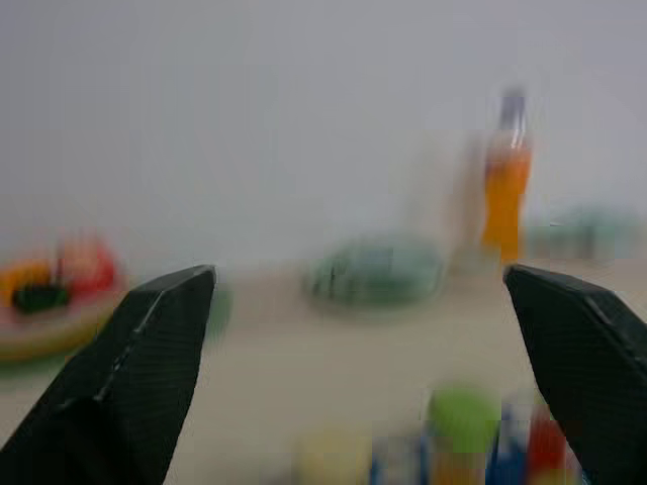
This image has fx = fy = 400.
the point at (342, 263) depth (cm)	58.8
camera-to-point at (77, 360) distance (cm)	6.2
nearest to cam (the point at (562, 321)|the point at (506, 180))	point at (562, 321)
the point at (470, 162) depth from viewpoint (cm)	64.6
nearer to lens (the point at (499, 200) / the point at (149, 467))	point at (149, 467)
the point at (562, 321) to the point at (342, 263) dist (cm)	51.2
